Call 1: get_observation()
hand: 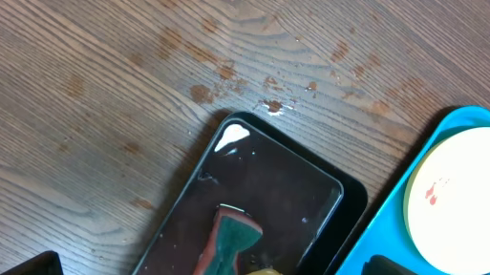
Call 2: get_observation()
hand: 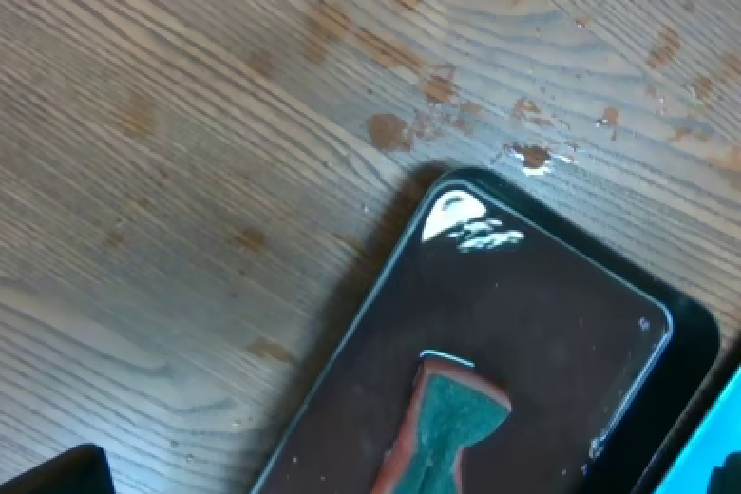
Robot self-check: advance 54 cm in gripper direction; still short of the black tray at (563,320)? No.
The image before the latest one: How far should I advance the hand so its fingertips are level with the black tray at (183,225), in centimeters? 21.2 cm.
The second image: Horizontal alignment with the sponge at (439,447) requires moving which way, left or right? Right.
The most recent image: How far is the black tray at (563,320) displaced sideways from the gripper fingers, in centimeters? Right: 8.9 cm.
